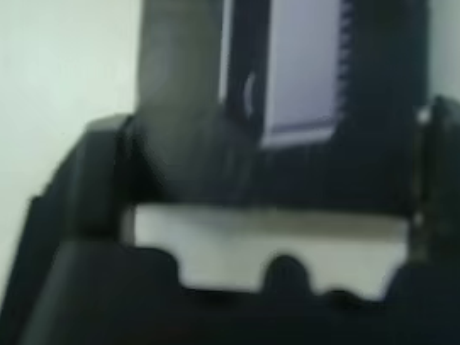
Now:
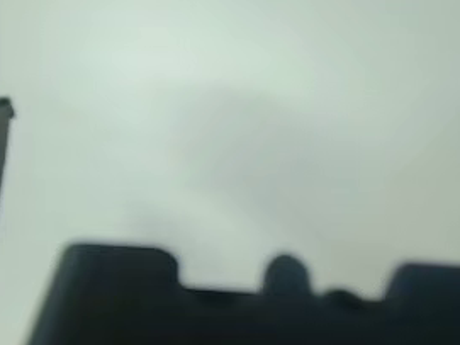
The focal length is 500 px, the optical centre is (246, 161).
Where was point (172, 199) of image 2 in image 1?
out of view
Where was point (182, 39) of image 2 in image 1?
out of view
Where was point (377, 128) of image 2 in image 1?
out of view
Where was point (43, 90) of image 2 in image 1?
out of view
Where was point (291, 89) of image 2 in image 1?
out of view
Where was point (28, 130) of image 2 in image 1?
out of view
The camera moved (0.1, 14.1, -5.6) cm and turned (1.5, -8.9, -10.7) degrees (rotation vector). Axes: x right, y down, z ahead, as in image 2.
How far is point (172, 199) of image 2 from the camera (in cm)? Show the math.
Match in image 1: out of view, so can't triangulate
Depth by eye ≈ 15.4 cm
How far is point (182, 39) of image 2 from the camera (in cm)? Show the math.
Match in image 1: out of view, so can't triangulate
Depth by eye ≈ 15.9 cm
